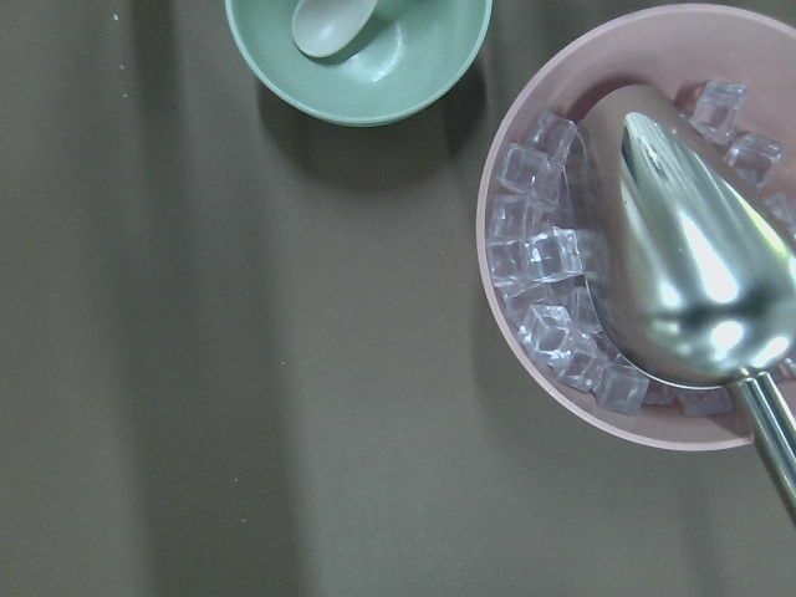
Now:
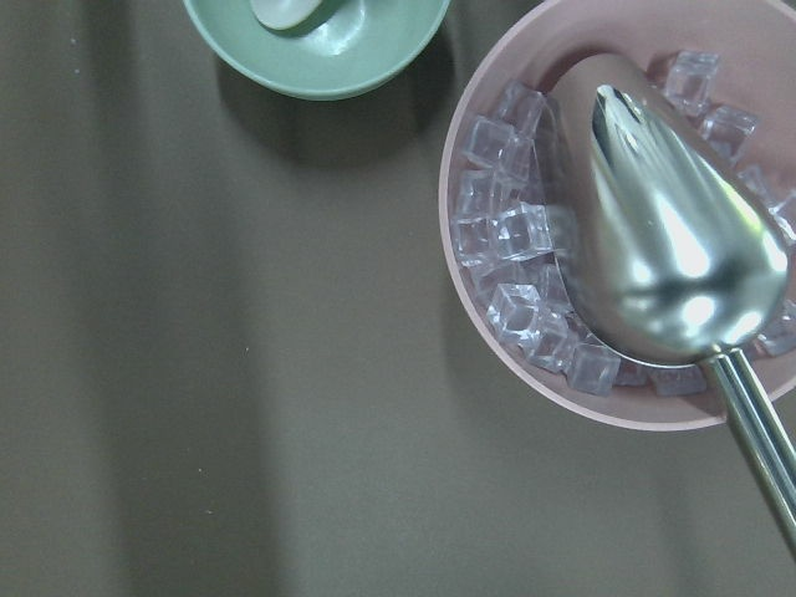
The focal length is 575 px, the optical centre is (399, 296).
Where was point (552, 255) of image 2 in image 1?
[583, 278]
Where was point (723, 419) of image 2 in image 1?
[750, 440]
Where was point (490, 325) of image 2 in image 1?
[522, 344]
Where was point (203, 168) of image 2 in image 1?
[243, 189]
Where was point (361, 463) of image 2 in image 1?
[390, 475]
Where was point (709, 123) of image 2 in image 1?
[735, 151]
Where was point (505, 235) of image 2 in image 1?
[536, 258]
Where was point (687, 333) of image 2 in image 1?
[715, 357]
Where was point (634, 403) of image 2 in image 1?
[662, 423]
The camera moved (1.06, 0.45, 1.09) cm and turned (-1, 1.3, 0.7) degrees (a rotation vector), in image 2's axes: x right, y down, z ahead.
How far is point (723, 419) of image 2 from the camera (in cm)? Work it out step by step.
Match in image 1: (750, 440)
Lens distortion: small
Without the rotation = (750, 440) rotated by (1, -1.3, -0.7) degrees = (733, 423)
Parallax in x = 733 − 723 = 10 px
Pixels from centre = 733 − 399 = 334 px
Depth = (focal length × move right − pixels from centre × move ahead) ÷ parallax = (575 × 1.06 − 334 × 1.09) ÷ 10 = (609.5 − 364.06) ÷ 10 = 245.44 ÷ 10 = 24.5 cm
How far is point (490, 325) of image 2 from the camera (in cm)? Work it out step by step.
Match in image 1: (522, 344)
Lens distortion: small
Without the rotation = (522, 344) rotated by (1, -1.3, -0.7) degrees = (509, 332)
Parallax in x = 509 − 490 = 19 px
Pixels from centre = 509 − 399 = 110 px
Depth = (focal length × move right − pixels from centre × move ahead) ÷ parallax = (575 × 1.06 − 110 × 1.09) ÷ 19 = (609.5 − 119.9) ÷ 19 = 489.6 ÷ 19 = 25.8 cm
